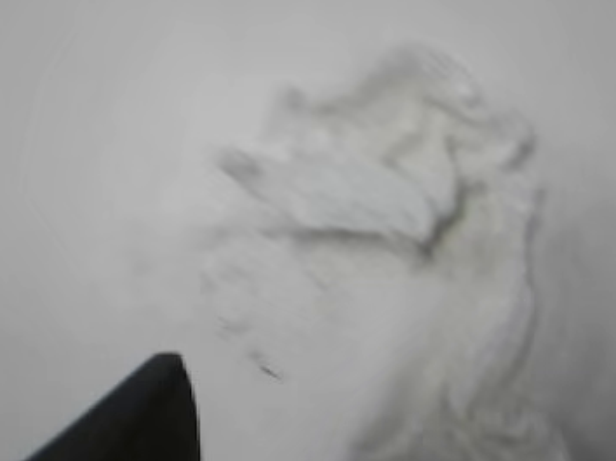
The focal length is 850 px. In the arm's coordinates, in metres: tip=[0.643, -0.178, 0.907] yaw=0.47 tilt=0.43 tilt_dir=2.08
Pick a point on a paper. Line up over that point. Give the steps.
Paper: at (430, 307)
Spot straight below the gripper: (418, 332)
Gap right in the image ≈ 0.004 m
Gap up in the image ≈ 0.007 m
Image right, in the arm's axes = (cos(yaw), sin(yaw)) = (cos(0.47), sin(0.47)) = (0.892, 0.453)
Image up, in the arm's axes = (-sin(yaw), cos(yaw)) = (-0.453, 0.892)
Move = gap right · image right + gap up · image up = 0.004 · (0.892, 0.453) + 0.007 · (-0.453, 0.892) = (0.000, 0.008) m
Goal = tip + move = (0.643, -0.178) + (0.000, 0.008) = (0.643, -0.170) m
Length of the move = √(0.000² + 0.008²) = 0.008 m
Lined up already (within 0.02 m)? 0.008 < 0.02, so yes
